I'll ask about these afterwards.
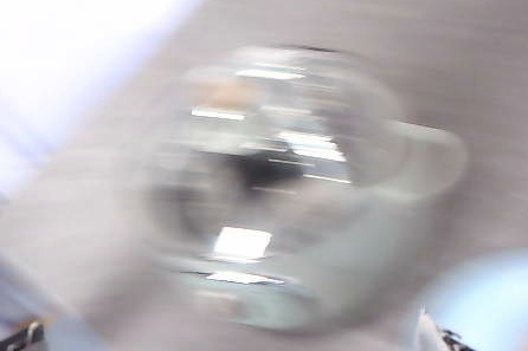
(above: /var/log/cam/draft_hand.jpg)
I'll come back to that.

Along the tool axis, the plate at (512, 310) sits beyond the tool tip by 255 mm.
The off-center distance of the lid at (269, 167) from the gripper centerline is 36 mm to the right.
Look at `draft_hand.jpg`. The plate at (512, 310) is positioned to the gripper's right.
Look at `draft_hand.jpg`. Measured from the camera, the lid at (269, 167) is 561 mm away.
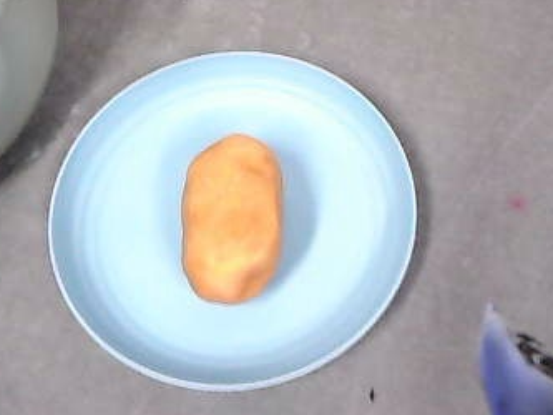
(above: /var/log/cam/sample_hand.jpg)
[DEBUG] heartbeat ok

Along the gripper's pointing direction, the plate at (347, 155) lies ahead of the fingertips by 291 mm.
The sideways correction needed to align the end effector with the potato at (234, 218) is 4 mm to the right.
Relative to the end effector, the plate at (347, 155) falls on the right.
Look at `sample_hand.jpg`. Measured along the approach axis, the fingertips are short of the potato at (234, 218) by 222 mm.
